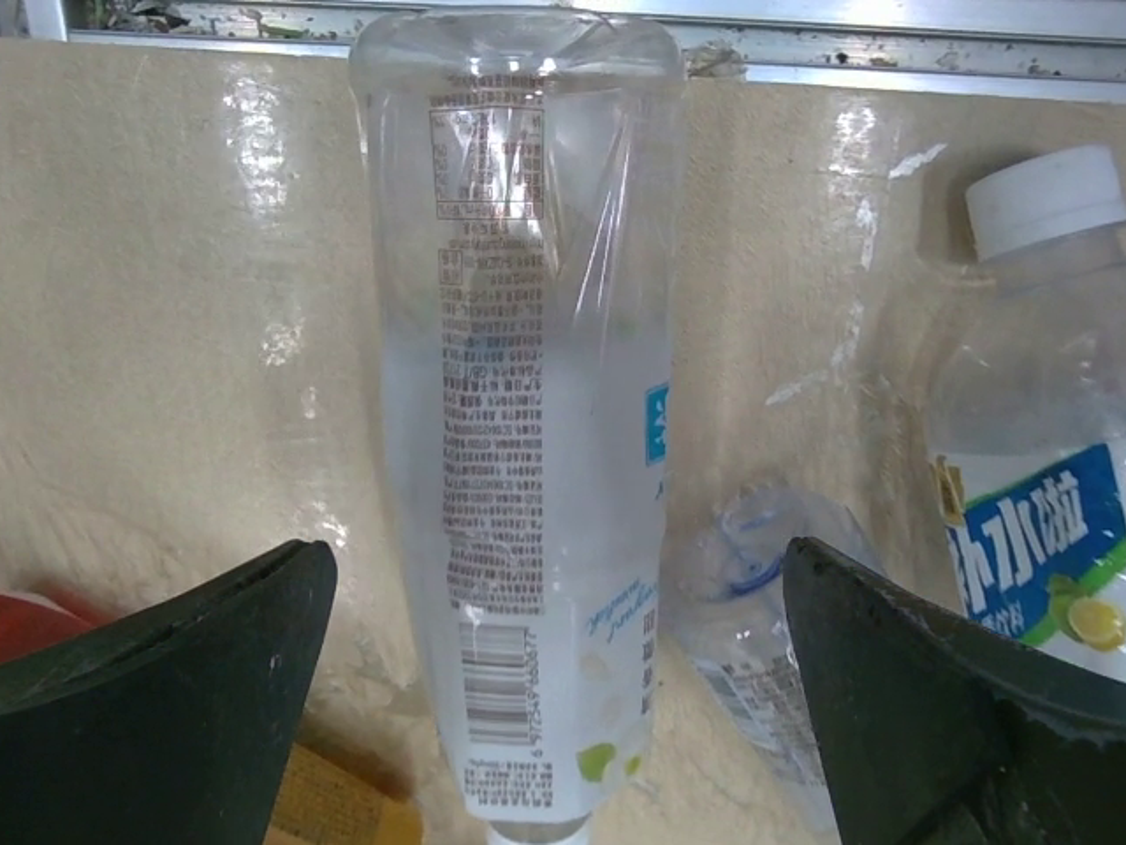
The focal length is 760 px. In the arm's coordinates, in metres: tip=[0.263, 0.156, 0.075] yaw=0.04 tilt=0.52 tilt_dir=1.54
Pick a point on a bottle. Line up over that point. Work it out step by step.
Bottle: at (523, 101)
Spot straight below the gripper: (555, 549)
Error right in the picture: about -0.005 m
Error up in the picture: about 0.081 m
Picture right, in the arm's axes = (cos(yaw), sin(yaw)) = (cos(0.04), sin(0.04)) = (0.999, 0.040)
Picture up, in the arm's axes = (-sin(yaw), cos(yaw)) = (-0.040, 0.999)
Move = error right * picture right + error up * picture up = -0.005 * (0.999, 0.040) + 0.081 * (-0.040, 0.999) = (-0.008, 0.081) m
New position = tip + move = (0.263, 0.156) + (-0.008, 0.081) = (0.255, 0.237) m
Length of the move = sqrt((-0.008)^2 + 0.081^2) = 0.081 m
Lined up already (within 0.02 m)? 0.081 >= 0.02, so no
